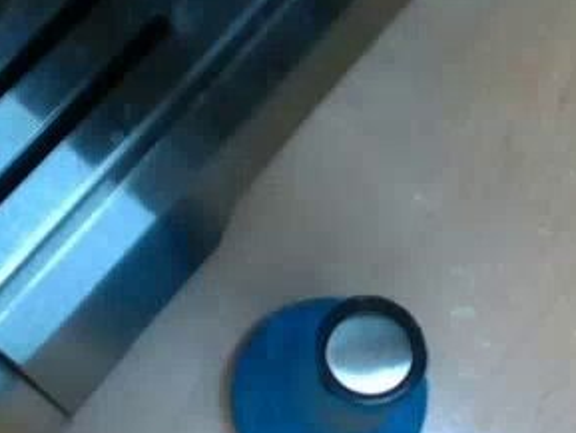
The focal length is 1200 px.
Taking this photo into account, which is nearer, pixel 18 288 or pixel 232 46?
pixel 18 288

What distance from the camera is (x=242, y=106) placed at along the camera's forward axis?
27.8 centimetres

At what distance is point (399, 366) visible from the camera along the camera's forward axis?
0.811ft

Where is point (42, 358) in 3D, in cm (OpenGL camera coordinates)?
(-5.3, -3.1, -26.2)

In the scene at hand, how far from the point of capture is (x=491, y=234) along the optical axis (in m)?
0.330

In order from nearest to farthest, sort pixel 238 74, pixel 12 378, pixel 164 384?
pixel 12 378
pixel 238 74
pixel 164 384

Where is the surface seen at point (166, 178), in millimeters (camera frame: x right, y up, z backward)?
(-27, 8, -271)

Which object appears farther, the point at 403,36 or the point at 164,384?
the point at 403,36

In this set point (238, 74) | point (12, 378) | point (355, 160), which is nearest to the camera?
point (12, 378)

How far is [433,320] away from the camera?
0.321 meters

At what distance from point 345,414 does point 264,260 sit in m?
0.075

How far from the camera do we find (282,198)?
327 mm

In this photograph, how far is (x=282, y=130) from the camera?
0.297 meters

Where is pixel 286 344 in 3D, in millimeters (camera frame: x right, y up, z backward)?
(-1, -32, -298)

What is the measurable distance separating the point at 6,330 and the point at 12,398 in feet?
0.051

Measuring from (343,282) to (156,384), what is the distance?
0.184ft

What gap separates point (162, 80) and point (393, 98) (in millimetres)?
86

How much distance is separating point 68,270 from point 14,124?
0.034m

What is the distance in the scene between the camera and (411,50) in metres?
0.343

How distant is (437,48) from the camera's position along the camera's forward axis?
344 mm

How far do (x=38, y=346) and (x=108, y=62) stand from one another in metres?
0.064

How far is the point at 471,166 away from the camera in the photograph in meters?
0.335

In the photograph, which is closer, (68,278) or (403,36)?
(68,278)
